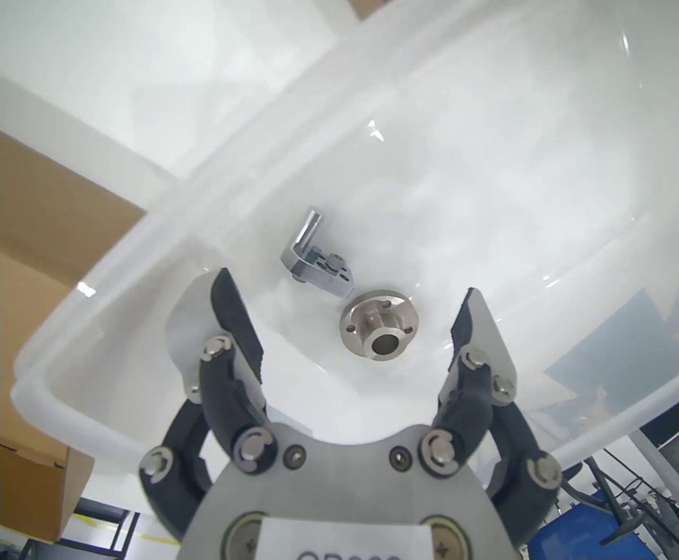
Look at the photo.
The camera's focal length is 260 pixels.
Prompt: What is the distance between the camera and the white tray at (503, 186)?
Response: Close to 5.7 in.

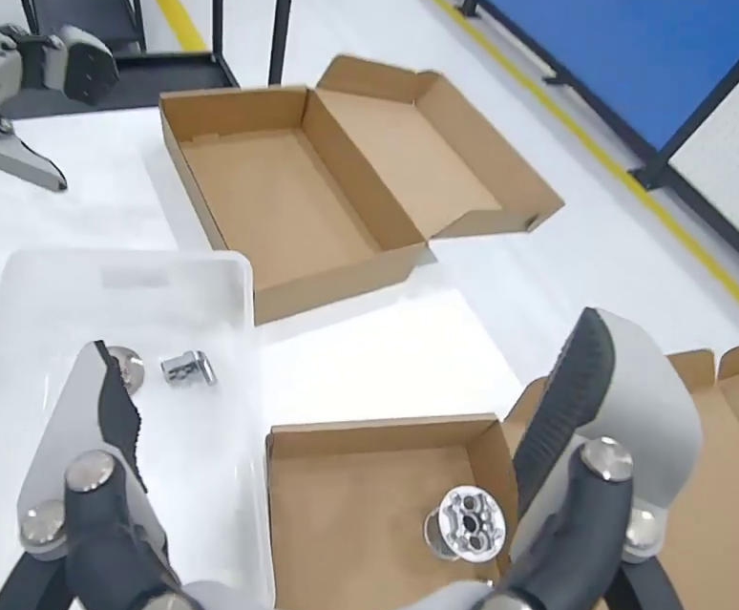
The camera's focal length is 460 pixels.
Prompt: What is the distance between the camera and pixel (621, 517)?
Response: Close to 2.8 in.

